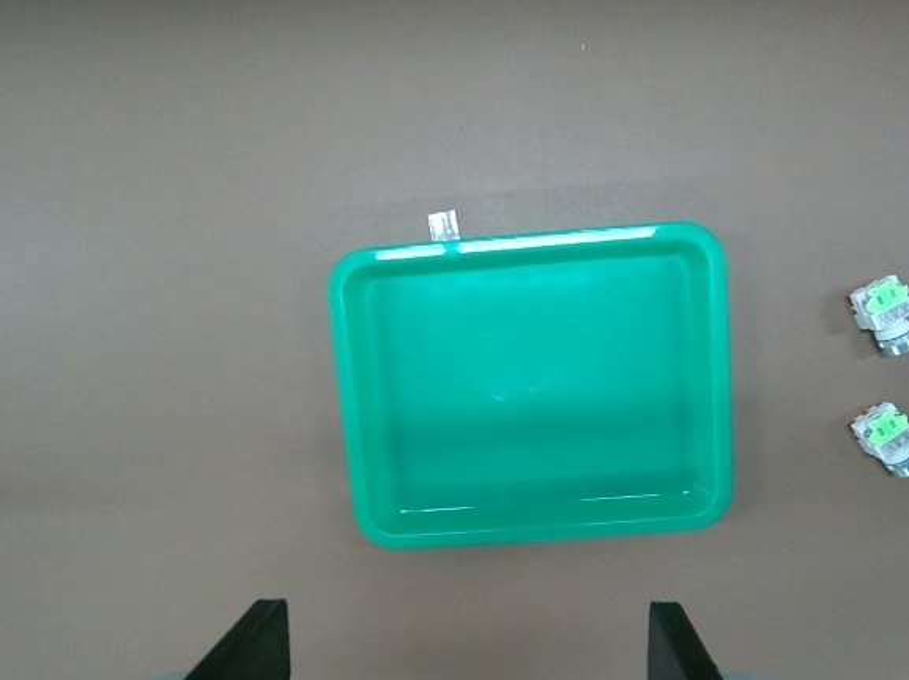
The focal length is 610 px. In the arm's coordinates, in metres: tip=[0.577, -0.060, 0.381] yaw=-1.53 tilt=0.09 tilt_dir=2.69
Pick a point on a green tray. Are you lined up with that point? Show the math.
Green tray: at (528, 386)
Spot straight below the gripper: (515, 383)
Offset right in the image ~ 0.012 m
Offset up in the image ~ -0.002 m
Image right, in the arm's axes = (cos(yaw), sin(yaw)) = (cos(-1.53), sin(-1.53)) = (0.041, -0.999)
Image up, in the arm's axes = (-sin(yaw), cos(yaw)) = (0.999, 0.041)
Move = offset right * image right + offset up * image up = 0.012 * (0.041, -0.999) + (-0.002) * (0.999, 0.041) = (-0.002, -0.012) m
Goal = tip + move = (0.577, -0.060) + (-0.002, -0.012) = (0.575, -0.072) m
Distance to move = sqrt((-0.002)**2 + (-0.012)**2) = 0.012 m
Lined up (within 0.02 m)? 0.012 < 0.02, so yes
